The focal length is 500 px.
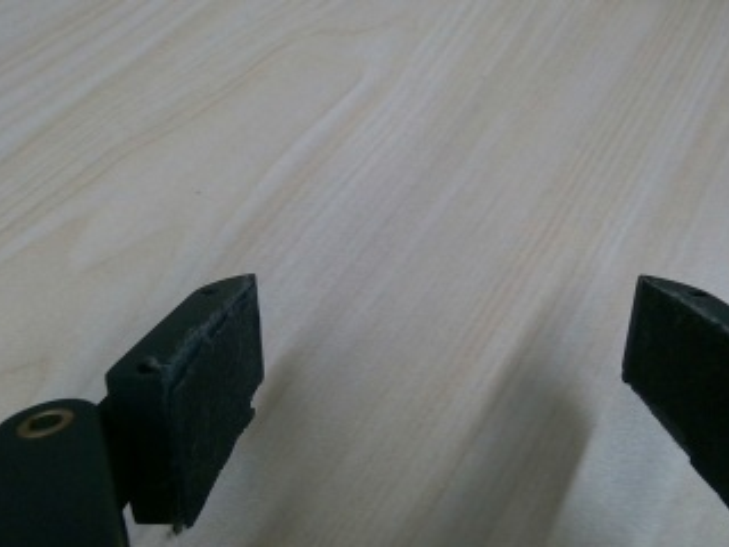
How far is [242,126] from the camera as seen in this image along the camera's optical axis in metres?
0.15

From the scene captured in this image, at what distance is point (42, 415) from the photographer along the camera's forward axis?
0.07 meters

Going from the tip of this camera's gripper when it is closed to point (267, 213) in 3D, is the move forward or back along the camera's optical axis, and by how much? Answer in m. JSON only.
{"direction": "forward", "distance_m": 0.020}

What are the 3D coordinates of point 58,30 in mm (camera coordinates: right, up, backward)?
(-96, 76, -162)

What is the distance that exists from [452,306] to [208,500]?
6.8 centimetres

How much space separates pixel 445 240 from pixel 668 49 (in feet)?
0.36

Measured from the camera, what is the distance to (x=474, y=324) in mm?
119

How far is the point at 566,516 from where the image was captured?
0.10 metres

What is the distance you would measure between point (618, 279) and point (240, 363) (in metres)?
0.10

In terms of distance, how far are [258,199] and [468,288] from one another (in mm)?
60

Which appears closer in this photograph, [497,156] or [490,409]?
[490,409]

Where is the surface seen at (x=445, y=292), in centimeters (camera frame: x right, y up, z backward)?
(2.0, -0.5, -12.3)

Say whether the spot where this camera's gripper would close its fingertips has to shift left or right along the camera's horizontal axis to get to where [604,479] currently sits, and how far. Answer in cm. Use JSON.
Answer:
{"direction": "right", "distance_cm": 3.4}

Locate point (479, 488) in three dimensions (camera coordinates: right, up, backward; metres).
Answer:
(0.025, -0.046, -0.103)

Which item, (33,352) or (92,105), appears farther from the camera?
(92,105)

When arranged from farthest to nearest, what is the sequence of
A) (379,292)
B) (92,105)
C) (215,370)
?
(92,105)
(379,292)
(215,370)

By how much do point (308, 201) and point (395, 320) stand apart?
41 millimetres

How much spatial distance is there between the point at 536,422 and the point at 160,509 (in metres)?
0.08

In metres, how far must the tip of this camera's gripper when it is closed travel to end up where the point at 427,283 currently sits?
0.01

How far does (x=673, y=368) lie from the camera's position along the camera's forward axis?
0.08 meters

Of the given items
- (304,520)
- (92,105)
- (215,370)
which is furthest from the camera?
(92,105)

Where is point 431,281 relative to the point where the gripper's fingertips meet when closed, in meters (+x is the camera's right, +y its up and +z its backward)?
(-0.001, 0.006, -0.011)

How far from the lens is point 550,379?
113mm

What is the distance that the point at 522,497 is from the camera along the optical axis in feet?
0.34

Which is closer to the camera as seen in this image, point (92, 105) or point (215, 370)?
point (215, 370)

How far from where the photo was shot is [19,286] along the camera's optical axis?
0.408ft

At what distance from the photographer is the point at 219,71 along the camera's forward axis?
155mm
